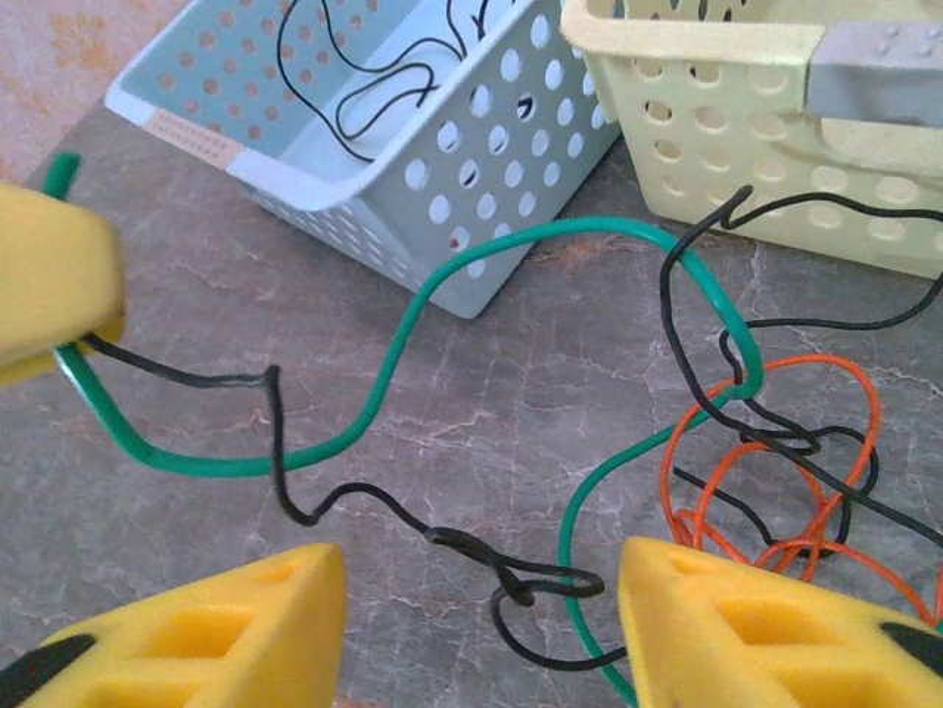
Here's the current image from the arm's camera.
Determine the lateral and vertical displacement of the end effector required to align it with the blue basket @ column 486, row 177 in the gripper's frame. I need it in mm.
The gripper should go 3 millimeters right and 41 millimeters up.
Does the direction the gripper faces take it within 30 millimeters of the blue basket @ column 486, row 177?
No.
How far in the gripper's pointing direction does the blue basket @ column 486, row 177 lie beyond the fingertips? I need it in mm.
Around 120 millimeters forward.
